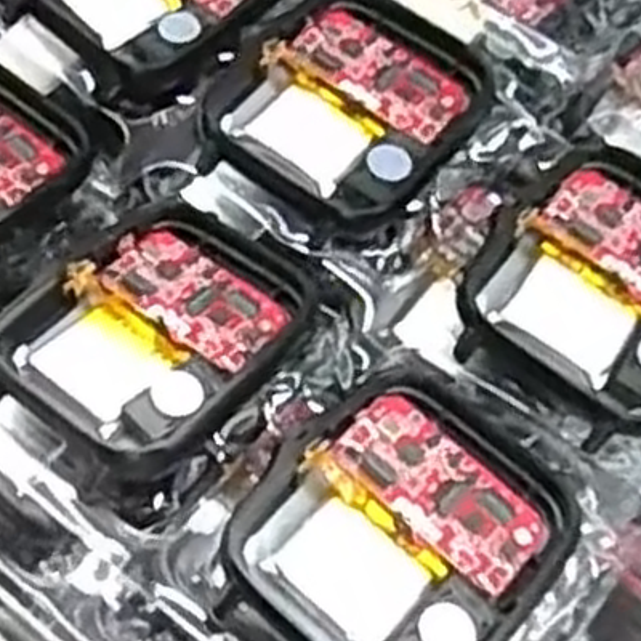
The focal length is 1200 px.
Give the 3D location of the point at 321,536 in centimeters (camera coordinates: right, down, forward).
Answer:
(0.0, 3.0, 16.7)

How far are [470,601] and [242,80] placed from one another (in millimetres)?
94

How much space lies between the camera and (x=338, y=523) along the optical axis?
0.168 metres

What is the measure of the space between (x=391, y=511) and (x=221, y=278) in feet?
0.150

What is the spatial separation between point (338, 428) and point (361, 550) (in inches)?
0.68

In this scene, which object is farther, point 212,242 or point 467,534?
point 212,242

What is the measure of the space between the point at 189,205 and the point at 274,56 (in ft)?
0.103

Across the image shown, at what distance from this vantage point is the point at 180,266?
190 mm

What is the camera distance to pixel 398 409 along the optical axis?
17.6 cm

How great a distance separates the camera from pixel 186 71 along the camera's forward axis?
0.203m

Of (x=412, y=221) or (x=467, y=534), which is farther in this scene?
(x=412, y=221)

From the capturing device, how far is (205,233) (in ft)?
0.634

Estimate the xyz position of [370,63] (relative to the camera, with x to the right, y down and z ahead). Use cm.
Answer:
(0.9, -4.4, 20.6)

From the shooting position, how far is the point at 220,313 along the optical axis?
18.4 cm

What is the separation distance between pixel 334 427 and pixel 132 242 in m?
0.047

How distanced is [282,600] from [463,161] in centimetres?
8.5

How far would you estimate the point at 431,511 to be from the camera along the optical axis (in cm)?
17.0

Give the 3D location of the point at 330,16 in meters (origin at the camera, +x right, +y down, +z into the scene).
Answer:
(0.002, -0.053, 0.208)

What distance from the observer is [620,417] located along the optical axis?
0.178 metres

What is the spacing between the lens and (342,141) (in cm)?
19.8
